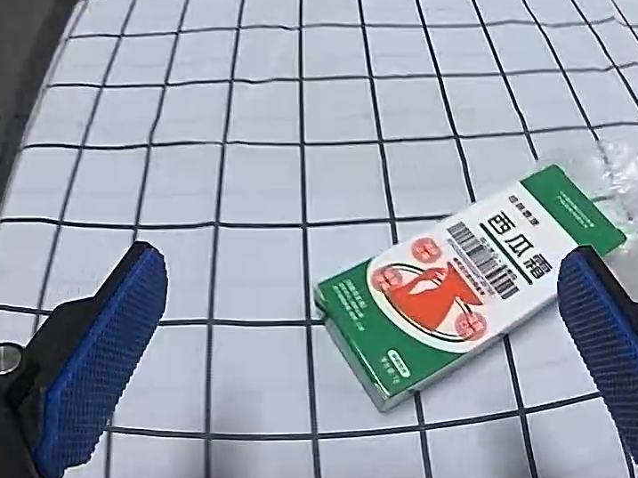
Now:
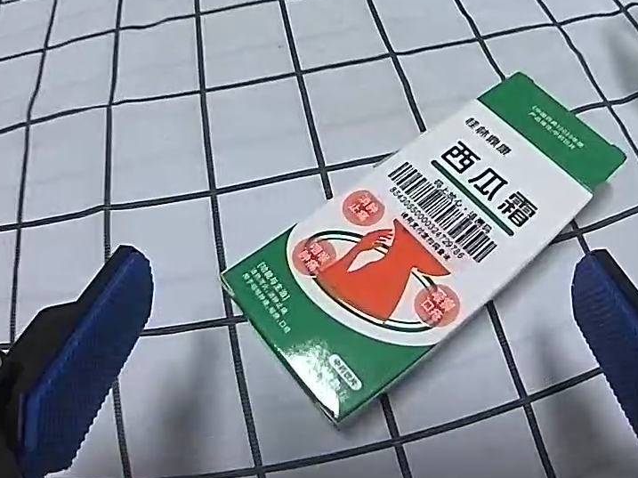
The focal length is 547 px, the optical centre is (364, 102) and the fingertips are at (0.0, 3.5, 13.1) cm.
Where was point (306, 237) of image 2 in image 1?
[382, 266]
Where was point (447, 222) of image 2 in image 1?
[486, 269]
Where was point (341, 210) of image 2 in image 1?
[409, 250]
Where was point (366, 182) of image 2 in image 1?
[429, 233]
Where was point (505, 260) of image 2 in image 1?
[524, 301]
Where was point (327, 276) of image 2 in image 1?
[395, 295]
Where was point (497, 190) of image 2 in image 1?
[525, 250]
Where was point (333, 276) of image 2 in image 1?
[399, 296]
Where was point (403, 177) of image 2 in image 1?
[457, 232]
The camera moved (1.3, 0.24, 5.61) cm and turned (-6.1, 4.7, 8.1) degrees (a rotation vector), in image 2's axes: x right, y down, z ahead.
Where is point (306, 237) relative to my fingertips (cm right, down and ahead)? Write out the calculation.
Same point in image 1: (382, 266)
Lens distortion: too large to triangulate
Depth by eye ≈ 14.3 cm
Right of the camera = (x - centre x) × depth / focal length = (306 - 364) × 14.3 / 547 = -1.5 cm
Down from the camera = (y - centre y) × depth / focal length = (237 - 102) × 14.3 / 547 = 3.5 cm
Offset = (right, down, depth) - fingertips = (-1.5, 3.5, 14.3) - (0.0, 3.5, 13.1) = (-1.5, 0.0, 1.2) cm
Between the fingers? maybe
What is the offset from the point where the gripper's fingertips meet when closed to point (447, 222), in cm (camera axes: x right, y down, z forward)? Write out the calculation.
Same point in image 1: (486, 269)
Lens distortion: too large to triangulate
Depth by eye ≈ 14.6 cm
Right of the camera = (x - centre x) × depth / focal length = (447 - 364) × 14.6 / 547 = 2.2 cm
Down from the camera = (y - centre y) × depth / focal length = (222 - 102) × 14.6 / 547 = 3.2 cm
Offset = (right, down, depth) - fingertips = (2.2, 3.2, 14.6) - (0.0, 3.5, 13.1) = (2.2, -0.3, 1.5) cm
Between the fingers? no
